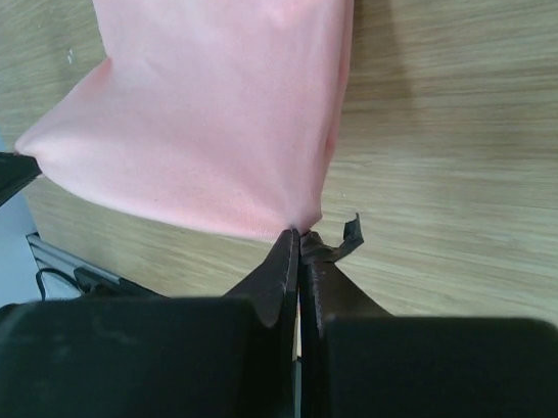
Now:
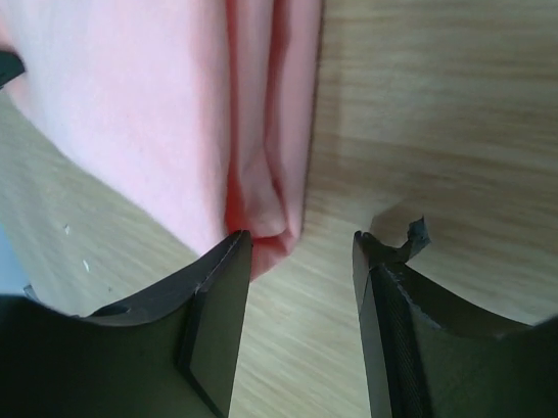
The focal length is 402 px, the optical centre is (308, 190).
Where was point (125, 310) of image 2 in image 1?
on the gripper
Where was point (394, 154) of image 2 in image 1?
out of view
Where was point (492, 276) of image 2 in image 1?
out of view
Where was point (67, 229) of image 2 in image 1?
[71, 56]
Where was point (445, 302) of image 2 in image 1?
on the gripper
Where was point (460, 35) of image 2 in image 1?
out of view
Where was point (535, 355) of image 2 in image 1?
on the gripper
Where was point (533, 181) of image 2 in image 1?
out of view
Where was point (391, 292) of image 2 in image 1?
on the gripper
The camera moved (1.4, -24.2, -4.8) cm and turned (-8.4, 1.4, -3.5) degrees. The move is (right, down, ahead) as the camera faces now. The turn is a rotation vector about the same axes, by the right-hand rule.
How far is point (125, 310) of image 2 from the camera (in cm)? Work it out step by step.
In image 1: it moves with the camera, so can't triangulate
Depth by eye: about 7.1 cm
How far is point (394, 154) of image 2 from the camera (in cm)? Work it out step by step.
In image 1: out of view, so can't triangulate
Depth by eye: about 12.9 cm
